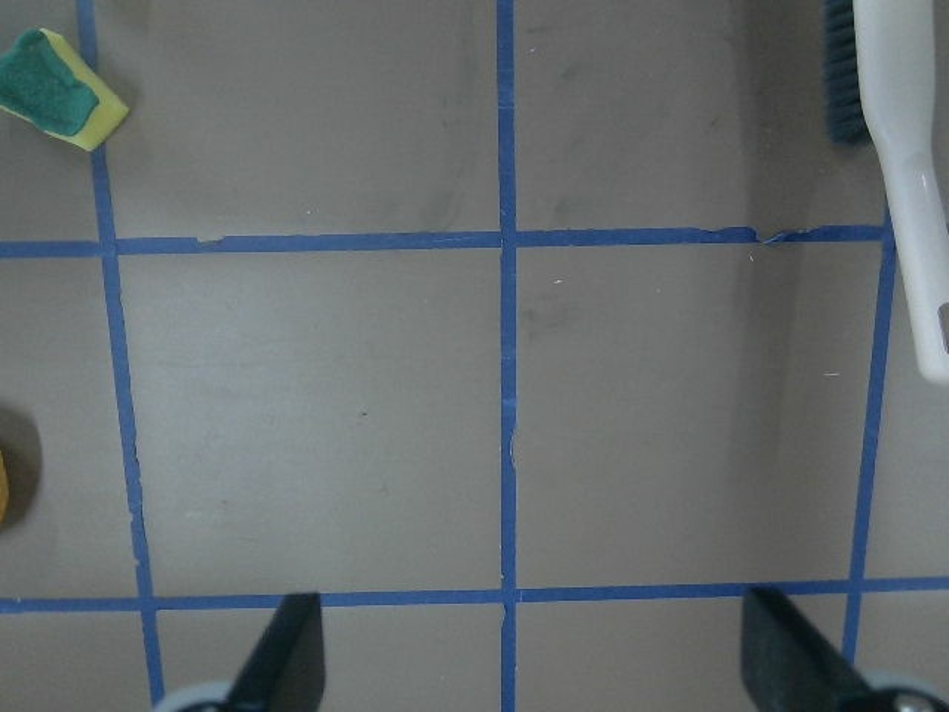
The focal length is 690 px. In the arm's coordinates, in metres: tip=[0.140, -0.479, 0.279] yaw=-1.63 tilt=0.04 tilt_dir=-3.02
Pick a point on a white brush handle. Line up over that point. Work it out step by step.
White brush handle: pixel (894, 28)
Going straight down, the gripper lands at: (494, 390)
Error right in the image ~ 0.208 m
Error up in the image ~ 0.198 m
Image right, in the arm's axes = (cos(yaw), sin(yaw)) = (cos(-1.63), sin(-1.63)) = (-0.059, -0.998)
Image up, in the arm's axes = (-sin(yaw), cos(yaw)) = (0.998, -0.059)
Move = error right * image right + error up * image up = 0.208 * (-0.059, -0.998) + 0.198 * (0.998, -0.059) = (0.185, -0.219) m
Target = tip + move = (0.140, -0.479) + (0.185, -0.219) = (0.325, -0.698) m
Length of the move = sqrt(0.185**2 + (-0.219)**2) = 0.287 m
Lined up before moving (within 0.02 m)? 0.287 >= 0.02, so no
